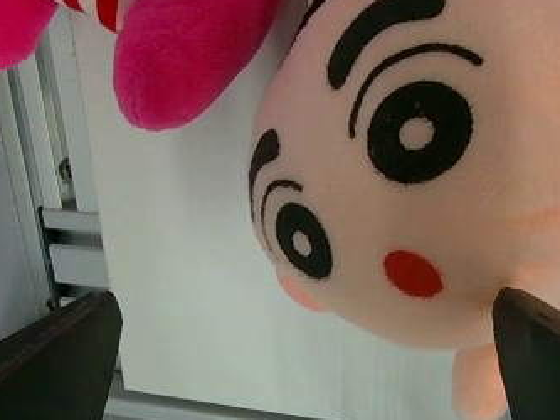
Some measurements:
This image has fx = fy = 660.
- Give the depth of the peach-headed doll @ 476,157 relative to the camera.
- 13.2 cm
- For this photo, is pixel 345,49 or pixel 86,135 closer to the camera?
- pixel 345,49
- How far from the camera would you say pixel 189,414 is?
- 31.3 cm
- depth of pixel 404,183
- 13.9 cm
